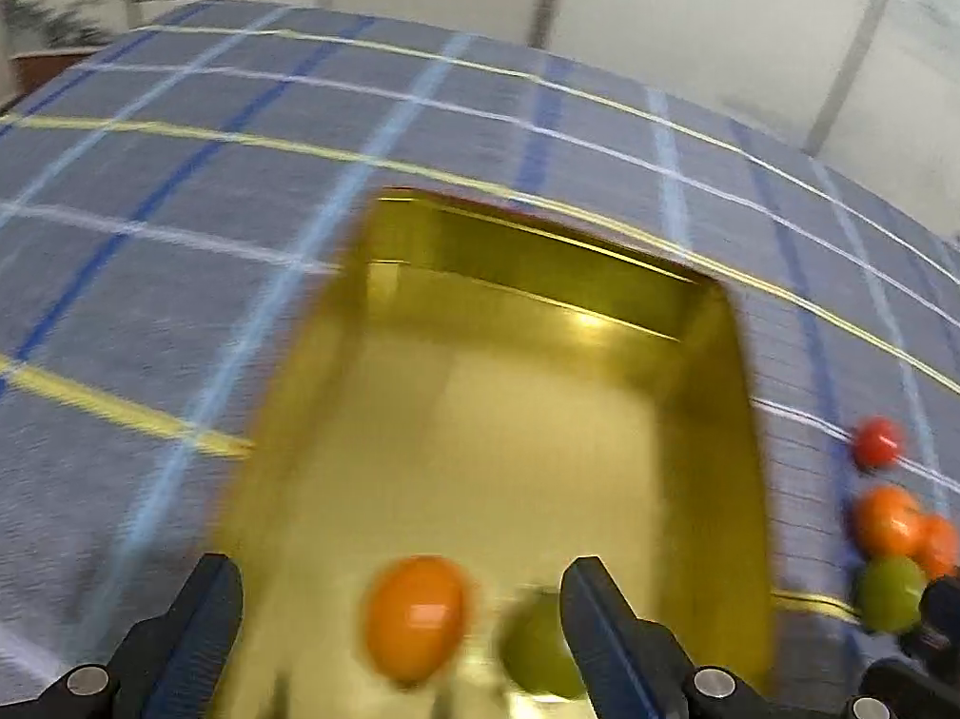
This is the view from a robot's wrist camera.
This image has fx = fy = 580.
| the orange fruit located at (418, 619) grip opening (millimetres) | 33 |
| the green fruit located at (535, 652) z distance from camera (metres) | 0.16 |
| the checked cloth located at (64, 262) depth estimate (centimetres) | 28 |
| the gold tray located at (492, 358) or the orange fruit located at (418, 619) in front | orange fruit |
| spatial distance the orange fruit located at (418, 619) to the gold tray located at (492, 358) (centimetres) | 14 |
